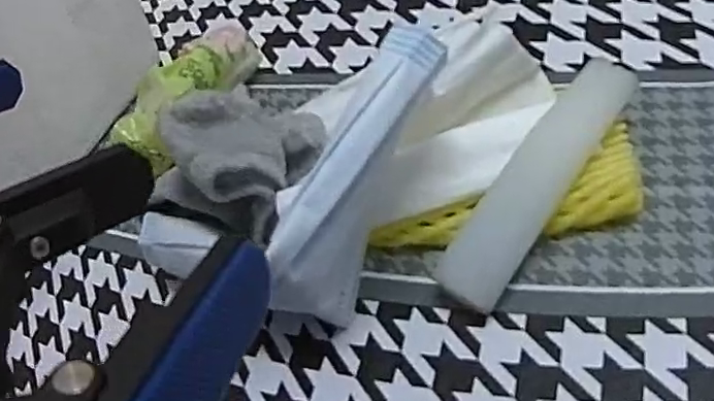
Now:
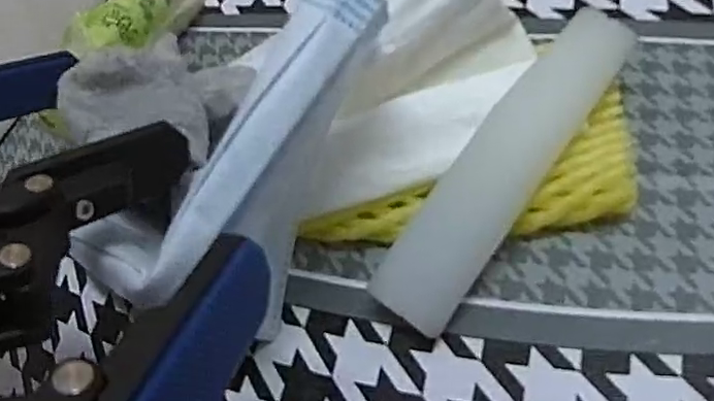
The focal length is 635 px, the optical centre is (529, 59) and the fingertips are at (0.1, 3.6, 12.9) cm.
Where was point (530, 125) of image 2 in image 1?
[555, 149]
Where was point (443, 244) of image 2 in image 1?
[490, 243]
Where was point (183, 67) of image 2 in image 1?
[260, 110]
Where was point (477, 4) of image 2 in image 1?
[508, 56]
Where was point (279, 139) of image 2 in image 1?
[367, 153]
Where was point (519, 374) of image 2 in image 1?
[556, 339]
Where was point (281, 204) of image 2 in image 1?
[358, 216]
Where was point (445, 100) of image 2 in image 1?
[485, 132]
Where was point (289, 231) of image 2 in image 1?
[363, 239]
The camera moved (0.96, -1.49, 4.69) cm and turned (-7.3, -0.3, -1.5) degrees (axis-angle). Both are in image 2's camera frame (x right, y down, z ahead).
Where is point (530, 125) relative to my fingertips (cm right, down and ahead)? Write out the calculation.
In image 1: (555, 149)
Lens distortion: small
Without the rotation = (555, 149) rotated by (7.3, 0.3, 1.5) degrees = (557, 68)
Disparity in y = 68 - 125 = -57 px
Pixels from centre = 68 - 59 = 9 px
Depth = (focal length * move down - pixels from centre * move ahead) / disparity = (635 * (-1.49) - 9 * 4.69) / (-57) = (-946.15 - 42.21) / (-57) = -988.36 / (-57) = 17.3 cm
Right of the camera = (x - centre x) * depth / focal length = (530 - 529) * 17.3 / 635 = 0.0 cm
Down from the camera = (y - centre y) * depth / focal length = (125 - 59) * 17.3 / 635 = 1.8 cm
Offset = (right, down, depth) - fingertips = (0.0, 1.8, 17.3) - (0.1, 3.6, 12.9) = (-0.1, -1.8, 4.4) cm
Would the fingertips close on that exact spot? no
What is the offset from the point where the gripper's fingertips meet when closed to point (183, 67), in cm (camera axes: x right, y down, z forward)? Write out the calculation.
In image 1: (260, 110)
Lens distortion: too large to triangulate
Depth ~ 18.3 cm
Right of the camera ~ -11.2 cm
Down from the camera ~ 0.3 cm
Offset = (right, down, depth) - fingertips = (-11.2, 0.3, 18.3) - (0.1, 3.6, 12.9) = (-11.3, -3.3, 5.4) cm
Would the fingertips close on that exact spot? no
